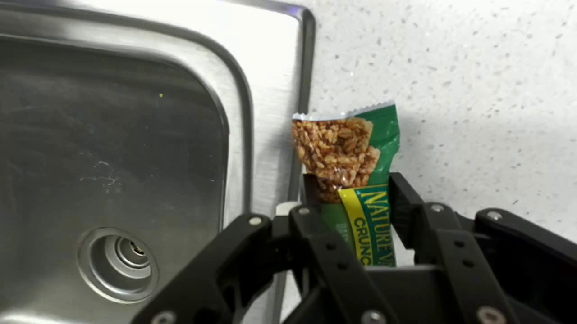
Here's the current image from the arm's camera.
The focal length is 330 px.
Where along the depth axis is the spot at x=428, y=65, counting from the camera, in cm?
About 18.2cm.
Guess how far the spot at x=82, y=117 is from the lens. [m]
The spot at x=82, y=117 sits about 0.362m away.
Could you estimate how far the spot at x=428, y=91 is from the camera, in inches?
That's 7.3in.
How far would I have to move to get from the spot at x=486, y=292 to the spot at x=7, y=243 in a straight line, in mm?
Just about 565mm.
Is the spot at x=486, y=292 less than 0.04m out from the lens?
Nope
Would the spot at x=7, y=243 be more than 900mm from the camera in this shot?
Nope
